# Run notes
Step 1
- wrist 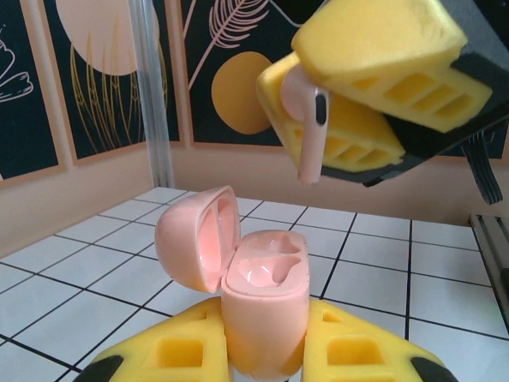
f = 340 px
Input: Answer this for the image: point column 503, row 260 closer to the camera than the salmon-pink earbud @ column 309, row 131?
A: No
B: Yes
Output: A
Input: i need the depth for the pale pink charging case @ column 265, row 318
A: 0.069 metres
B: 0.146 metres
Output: A
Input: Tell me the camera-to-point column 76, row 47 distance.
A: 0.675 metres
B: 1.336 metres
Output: A
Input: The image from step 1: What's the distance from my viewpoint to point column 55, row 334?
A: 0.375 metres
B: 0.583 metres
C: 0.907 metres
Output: A
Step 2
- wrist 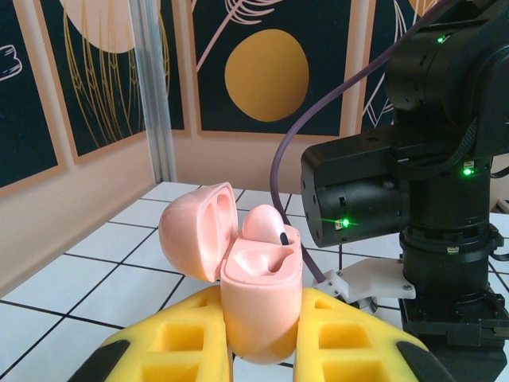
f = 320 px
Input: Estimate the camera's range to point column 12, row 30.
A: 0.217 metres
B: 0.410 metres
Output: B
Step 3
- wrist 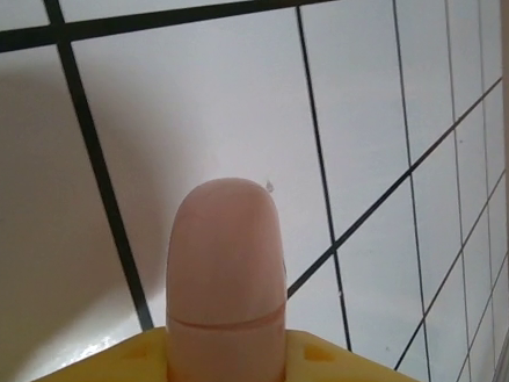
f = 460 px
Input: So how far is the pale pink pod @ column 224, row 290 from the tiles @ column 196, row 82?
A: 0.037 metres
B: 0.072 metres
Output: B
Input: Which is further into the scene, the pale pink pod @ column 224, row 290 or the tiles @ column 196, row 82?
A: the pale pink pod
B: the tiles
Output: B
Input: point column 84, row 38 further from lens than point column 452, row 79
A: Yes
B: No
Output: B
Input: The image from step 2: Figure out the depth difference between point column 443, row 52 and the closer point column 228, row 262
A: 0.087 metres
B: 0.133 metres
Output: A
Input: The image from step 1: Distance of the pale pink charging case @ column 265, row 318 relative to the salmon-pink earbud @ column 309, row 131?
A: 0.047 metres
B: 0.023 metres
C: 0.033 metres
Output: A
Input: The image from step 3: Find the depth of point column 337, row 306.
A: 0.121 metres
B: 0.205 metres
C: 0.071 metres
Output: B
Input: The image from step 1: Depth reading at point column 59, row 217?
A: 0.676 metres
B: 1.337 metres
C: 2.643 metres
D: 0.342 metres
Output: A
